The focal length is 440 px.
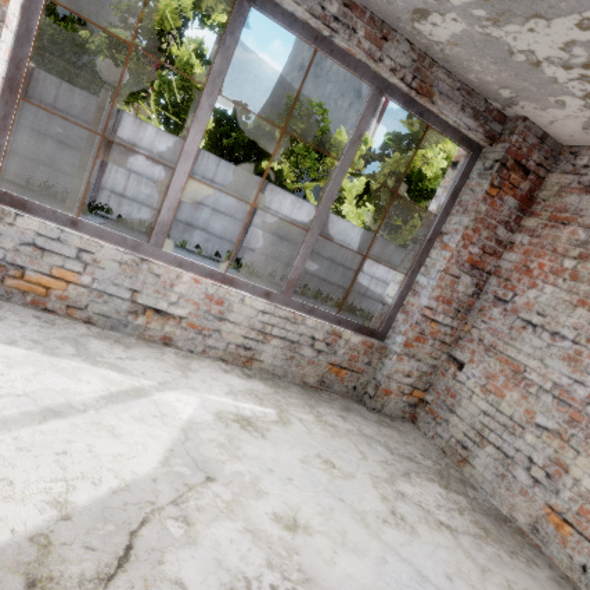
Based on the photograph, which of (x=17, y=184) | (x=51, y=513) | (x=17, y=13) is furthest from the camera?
(x=17, y=184)

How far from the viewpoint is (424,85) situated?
4.09m

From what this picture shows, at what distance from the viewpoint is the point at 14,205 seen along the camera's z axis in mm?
3398

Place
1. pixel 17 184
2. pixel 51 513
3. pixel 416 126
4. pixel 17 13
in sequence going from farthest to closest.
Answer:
pixel 416 126 > pixel 17 184 > pixel 17 13 > pixel 51 513

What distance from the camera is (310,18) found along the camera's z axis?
143 inches

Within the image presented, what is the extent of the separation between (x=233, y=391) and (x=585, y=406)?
9.20ft

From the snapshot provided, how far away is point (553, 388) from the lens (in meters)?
3.70

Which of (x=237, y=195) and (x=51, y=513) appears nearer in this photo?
(x=51, y=513)

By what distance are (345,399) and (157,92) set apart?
55.5 ft

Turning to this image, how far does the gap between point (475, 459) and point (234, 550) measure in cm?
292

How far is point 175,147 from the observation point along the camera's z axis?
17311 mm

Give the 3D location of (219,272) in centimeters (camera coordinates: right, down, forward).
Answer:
(-69, -19, 407)

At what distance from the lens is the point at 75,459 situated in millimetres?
2095

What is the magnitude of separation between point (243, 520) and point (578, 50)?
11.7ft

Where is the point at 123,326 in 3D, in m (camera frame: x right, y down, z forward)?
(-1.48, 0.28, 3.80)

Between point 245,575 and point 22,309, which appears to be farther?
point 22,309

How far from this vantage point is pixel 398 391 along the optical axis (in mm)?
4778

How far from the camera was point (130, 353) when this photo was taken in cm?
352

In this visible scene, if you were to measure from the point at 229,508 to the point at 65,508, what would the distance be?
0.79 m

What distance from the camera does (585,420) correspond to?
3397 mm

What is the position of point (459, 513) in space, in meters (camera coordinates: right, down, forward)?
(1.27, 1.70, 3.31)

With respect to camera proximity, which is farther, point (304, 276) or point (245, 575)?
point (304, 276)

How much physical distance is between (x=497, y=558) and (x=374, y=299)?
19451 millimetres
